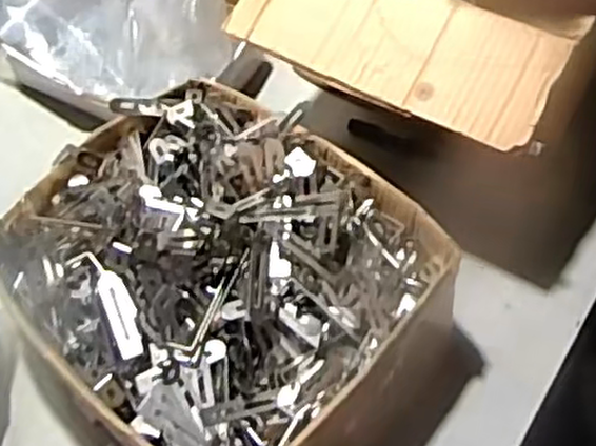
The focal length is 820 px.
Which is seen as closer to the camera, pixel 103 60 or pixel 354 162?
pixel 354 162

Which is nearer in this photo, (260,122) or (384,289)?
(384,289)

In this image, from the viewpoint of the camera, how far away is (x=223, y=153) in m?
0.662

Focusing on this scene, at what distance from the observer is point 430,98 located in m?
0.669

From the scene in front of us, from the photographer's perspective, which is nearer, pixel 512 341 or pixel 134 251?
pixel 134 251

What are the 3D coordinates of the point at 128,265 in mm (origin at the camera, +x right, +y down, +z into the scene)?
(-130, 32, 638)

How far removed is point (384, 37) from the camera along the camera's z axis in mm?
697

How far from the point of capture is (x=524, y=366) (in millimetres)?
701

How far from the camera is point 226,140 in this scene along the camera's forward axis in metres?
0.690

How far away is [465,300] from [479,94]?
0.193 meters

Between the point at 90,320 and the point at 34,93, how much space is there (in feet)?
1.183

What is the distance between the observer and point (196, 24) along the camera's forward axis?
764mm

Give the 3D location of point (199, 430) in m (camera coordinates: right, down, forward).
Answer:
(-0.071, 0.149, 0.614)

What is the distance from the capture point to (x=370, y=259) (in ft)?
2.138

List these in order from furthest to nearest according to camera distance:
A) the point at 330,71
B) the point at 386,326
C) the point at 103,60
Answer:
the point at 103,60, the point at 330,71, the point at 386,326

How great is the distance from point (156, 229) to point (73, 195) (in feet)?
0.345

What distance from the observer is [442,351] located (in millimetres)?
678

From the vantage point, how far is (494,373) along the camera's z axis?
70.1 centimetres

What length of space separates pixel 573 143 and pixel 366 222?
39.7cm

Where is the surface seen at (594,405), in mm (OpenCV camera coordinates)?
(364, 221, 1027)

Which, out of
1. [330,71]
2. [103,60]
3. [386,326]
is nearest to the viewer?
[386,326]

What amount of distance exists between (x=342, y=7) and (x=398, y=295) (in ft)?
0.859

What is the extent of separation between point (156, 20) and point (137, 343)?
35.6 cm
